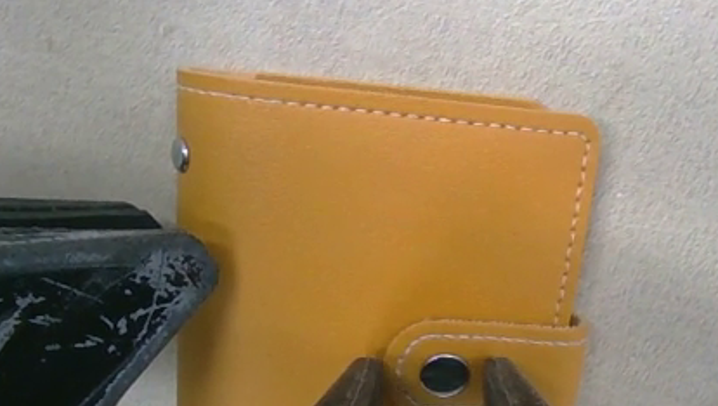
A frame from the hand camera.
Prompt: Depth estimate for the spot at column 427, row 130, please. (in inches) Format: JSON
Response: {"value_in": 5.6}

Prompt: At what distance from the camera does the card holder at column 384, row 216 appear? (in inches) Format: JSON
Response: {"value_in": 5.7}

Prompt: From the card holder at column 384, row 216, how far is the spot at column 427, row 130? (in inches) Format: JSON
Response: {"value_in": 0.7}

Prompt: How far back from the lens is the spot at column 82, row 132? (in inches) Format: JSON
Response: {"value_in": 6.4}

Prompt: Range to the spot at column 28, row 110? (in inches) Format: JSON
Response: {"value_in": 6.5}

